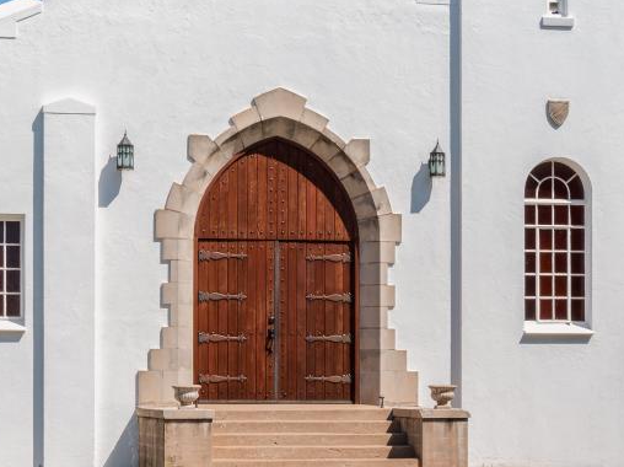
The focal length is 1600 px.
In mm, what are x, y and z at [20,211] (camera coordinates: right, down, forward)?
(-3361, -248, 18469)

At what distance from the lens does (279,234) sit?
19.4 meters

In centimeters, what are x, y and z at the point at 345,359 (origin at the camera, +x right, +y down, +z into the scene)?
(41, 153, 1953)

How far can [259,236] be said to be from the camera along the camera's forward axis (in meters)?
19.4

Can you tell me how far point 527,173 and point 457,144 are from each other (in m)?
0.95

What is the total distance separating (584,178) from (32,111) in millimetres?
6809

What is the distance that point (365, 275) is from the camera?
19.4m

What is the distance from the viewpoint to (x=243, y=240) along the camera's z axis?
63.3 ft

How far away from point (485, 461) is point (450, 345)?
4.76 feet

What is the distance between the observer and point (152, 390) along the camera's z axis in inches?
734

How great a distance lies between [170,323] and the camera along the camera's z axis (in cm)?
1874

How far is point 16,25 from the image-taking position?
18.5 m

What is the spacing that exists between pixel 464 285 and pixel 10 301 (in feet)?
17.8

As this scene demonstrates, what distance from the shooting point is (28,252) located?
1847 centimetres

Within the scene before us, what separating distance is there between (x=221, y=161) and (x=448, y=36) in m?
3.25

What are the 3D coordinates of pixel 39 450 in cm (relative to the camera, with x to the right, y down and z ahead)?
(-309, 246, 1836)

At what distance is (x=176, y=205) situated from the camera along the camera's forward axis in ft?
61.8

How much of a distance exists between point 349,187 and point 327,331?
1.76 meters
